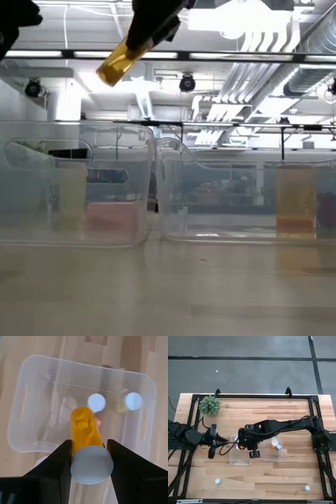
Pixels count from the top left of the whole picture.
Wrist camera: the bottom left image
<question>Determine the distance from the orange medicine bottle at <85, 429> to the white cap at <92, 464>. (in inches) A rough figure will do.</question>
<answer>1 inch.</answer>
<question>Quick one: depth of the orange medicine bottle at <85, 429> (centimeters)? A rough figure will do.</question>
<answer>11 centimeters.</answer>
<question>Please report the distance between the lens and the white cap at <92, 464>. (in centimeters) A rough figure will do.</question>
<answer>9 centimeters.</answer>
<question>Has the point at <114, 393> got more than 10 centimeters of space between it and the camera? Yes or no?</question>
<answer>Yes.</answer>
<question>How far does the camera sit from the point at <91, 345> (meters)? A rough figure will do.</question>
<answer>0.30 meters.</answer>
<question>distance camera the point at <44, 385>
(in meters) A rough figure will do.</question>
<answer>0.28 meters.</answer>
